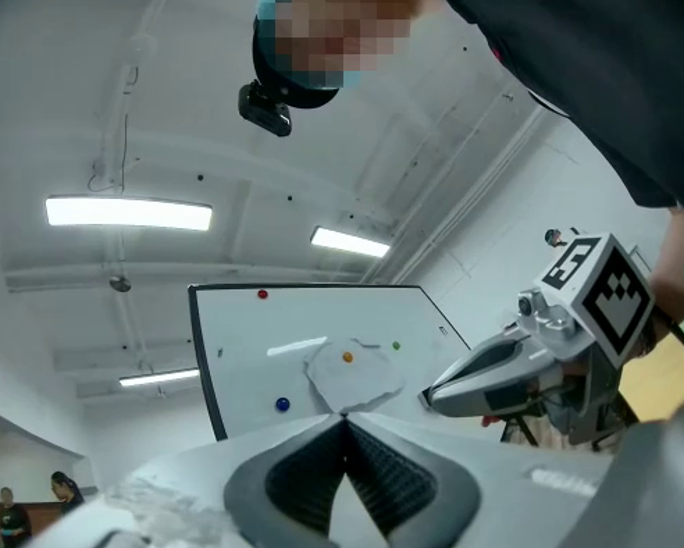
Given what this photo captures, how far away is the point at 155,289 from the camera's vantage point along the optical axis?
2331mm

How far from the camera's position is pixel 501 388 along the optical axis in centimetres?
11.5

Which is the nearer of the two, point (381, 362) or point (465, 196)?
point (381, 362)

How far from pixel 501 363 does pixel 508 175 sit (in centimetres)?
438.1

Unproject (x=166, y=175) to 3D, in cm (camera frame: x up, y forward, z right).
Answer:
(109.5, 176.3, -181.8)

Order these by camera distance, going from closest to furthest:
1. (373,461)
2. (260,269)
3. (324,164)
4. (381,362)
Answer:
(373,461) → (381,362) → (324,164) → (260,269)

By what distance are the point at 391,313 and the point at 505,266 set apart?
3.210m

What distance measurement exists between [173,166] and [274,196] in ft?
4.085

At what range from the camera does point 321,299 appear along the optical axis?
0.743 m

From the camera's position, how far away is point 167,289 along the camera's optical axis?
8.065 feet

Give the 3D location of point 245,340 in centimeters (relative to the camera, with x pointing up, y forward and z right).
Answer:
(-15.9, 47.1, -23.9)

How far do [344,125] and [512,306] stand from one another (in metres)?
3.571

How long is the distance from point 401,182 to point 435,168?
0.838 m

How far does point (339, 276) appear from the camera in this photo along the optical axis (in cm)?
418.1

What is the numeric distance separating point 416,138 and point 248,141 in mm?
2504

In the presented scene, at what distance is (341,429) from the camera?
0.086m

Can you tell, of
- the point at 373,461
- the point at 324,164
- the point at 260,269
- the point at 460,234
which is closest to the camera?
the point at 373,461

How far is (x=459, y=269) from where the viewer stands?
3.519m

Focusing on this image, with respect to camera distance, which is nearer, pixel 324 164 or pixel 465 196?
pixel 324 164

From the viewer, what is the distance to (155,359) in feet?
9.860

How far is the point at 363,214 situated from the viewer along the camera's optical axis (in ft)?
11.908

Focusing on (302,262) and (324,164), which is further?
(302,262)

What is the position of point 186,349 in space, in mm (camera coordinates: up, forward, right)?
(-1396, 3348, -3039)
